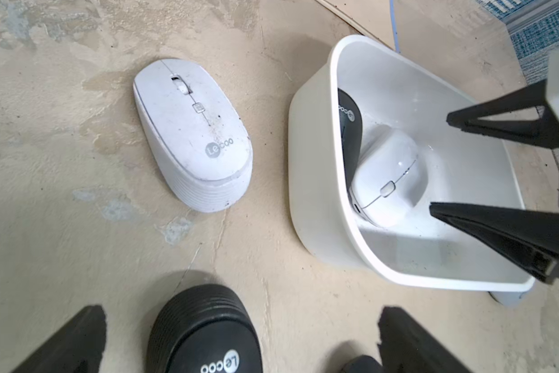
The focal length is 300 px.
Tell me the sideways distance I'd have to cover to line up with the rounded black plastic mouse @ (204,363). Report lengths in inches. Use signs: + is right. -0.8
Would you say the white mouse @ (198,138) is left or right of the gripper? left
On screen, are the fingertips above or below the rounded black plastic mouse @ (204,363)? above
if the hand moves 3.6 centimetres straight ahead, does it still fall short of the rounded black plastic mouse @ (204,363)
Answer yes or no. no
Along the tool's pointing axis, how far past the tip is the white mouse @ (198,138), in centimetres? 9.7
